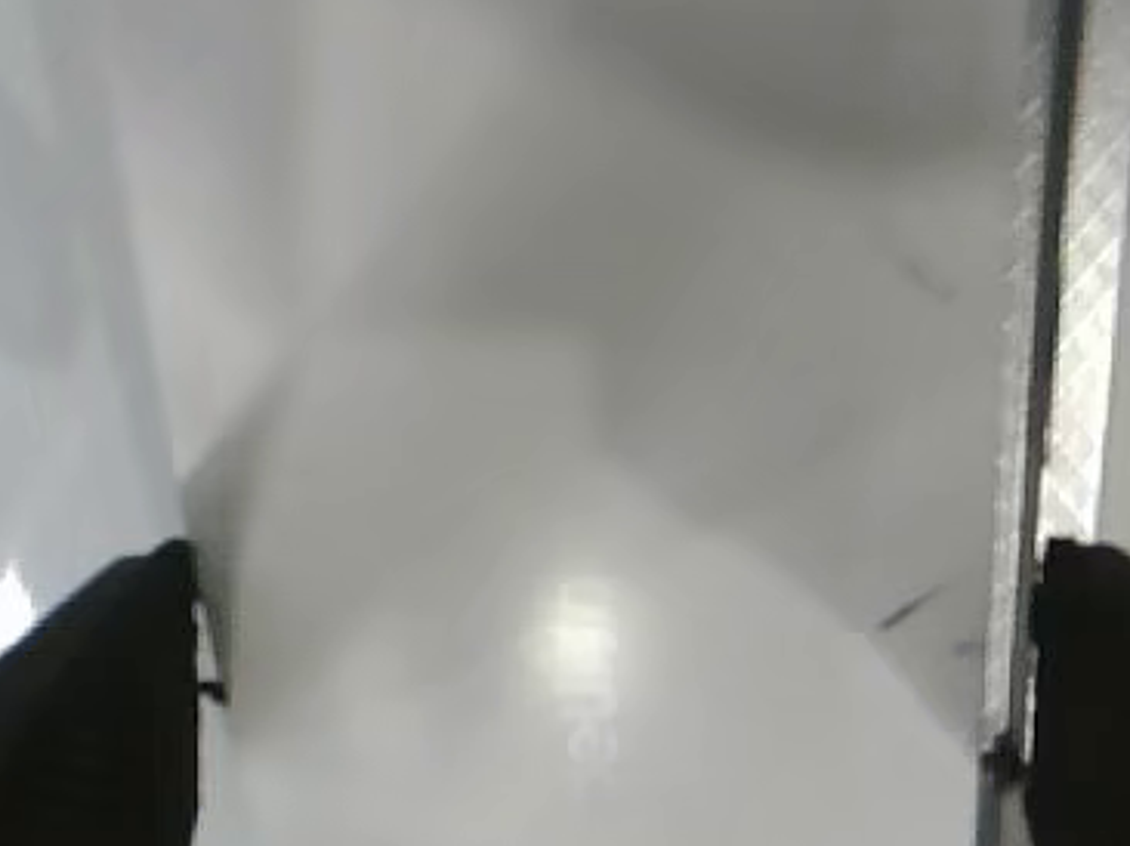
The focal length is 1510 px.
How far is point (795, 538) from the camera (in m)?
0.114
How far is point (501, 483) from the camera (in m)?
0.113
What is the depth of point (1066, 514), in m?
0.158
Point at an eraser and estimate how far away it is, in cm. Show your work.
Pixel: (585, 353)
Endpoints: (183, 439), (1004, 439)
Size in pixels = 1004 - 183 = 821 px
Actual size ~ 6.1 cm
Depth = focal length * actual size / size in pixels = 1510 * 6.1 / 821 = 11.2 cm
